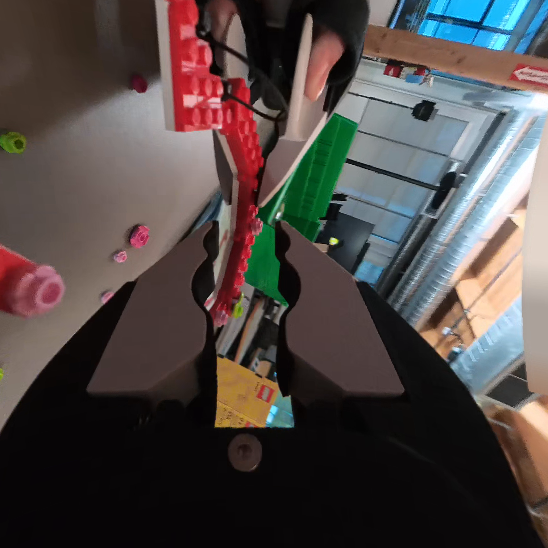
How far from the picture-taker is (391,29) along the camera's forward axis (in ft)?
7.000

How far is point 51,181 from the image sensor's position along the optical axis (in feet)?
0.369

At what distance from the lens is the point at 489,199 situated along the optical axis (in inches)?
164.19

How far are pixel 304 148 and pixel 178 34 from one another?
3.56 inches

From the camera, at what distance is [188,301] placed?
0.086 meters

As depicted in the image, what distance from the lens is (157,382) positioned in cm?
6.5

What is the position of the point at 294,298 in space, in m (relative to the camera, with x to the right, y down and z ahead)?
(0.006, 0.007, 0.093)

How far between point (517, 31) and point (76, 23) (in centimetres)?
621.2

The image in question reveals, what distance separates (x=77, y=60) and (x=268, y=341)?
4442 mm

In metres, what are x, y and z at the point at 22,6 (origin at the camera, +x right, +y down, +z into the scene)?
(-0.079, -0.084, 0.078)

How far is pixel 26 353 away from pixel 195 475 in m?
0.142

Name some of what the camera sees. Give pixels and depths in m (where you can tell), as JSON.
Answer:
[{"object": "lime stud", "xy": [237, 309]}, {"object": "pink flower", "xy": [41, 289], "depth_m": 0.040}]

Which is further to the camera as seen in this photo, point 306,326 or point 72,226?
point 72,226

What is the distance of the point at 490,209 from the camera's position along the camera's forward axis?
412.4cm

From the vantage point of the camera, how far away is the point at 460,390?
0.229 feet

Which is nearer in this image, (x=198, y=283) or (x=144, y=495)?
(x=144, y=495)

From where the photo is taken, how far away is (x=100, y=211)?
5.75 inches
